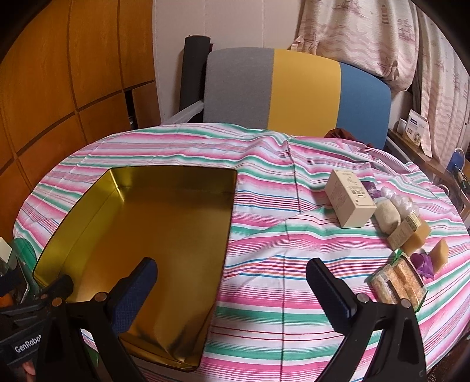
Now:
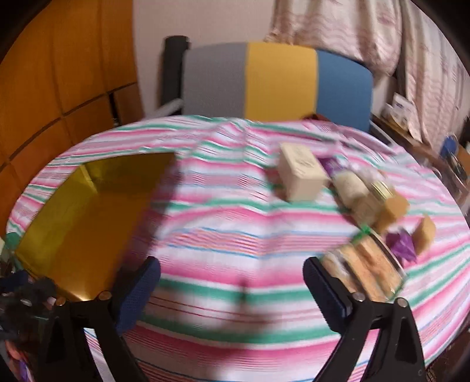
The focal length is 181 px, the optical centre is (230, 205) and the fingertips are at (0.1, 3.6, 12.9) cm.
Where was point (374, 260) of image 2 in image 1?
[406, 279]
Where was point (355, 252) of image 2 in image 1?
[394, 273]
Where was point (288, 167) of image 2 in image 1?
[341, 195]
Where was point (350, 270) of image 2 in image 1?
[392, 288]
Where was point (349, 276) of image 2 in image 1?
[392, 294]
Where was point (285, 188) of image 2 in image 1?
[334, 212]
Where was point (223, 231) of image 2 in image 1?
[290, 257]
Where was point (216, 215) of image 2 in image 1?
[284, 242]
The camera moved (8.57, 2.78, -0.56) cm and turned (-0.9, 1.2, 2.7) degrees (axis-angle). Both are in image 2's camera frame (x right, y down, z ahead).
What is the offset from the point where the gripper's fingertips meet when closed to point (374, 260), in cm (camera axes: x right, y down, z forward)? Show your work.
In image 1: (406, 279)
Lens distortion: too large to triangulate
Depth by eye ~ 16.7 cm
Right of the camera ~ 18.3 cm
Down from the camera ~ 7.0 cm
From the fingertips = (right, down, depth) - fingertips = (18.3, 7.0, 16.7) - (0.1, 3.6, 12.9) = (18.2, 3.4, 3.8) cm
Would the fingertips close on that exact spot? no
